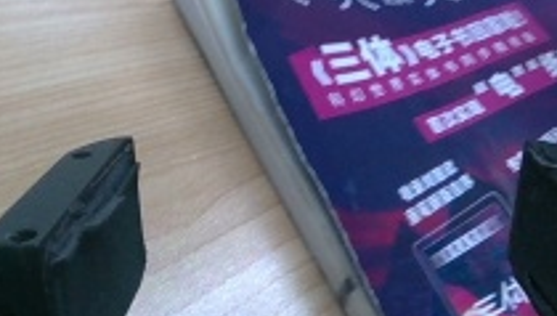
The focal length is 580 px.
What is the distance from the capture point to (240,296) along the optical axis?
0.484 feet

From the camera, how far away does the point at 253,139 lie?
0.174 m

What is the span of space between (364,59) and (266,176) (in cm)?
5.5

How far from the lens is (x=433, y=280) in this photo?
149mm

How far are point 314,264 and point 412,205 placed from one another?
3.3 cm

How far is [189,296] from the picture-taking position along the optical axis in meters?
0.145

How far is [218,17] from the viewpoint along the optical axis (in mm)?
180

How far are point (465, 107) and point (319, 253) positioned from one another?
0.081 m

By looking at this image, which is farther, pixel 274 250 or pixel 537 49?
pixel 537 49

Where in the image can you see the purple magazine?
[510,147]

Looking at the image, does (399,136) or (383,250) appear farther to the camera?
(399,136)

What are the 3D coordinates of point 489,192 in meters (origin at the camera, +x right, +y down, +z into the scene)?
(0.065, 0.011, 0.175)

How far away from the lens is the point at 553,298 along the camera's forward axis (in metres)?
0.093

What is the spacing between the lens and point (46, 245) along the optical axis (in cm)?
7.1

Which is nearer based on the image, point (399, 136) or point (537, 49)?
point (399, 136)

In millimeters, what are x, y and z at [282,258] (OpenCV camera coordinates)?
(1, 28, 157)

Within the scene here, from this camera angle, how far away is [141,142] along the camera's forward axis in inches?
6.72

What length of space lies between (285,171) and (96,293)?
0.280 feet
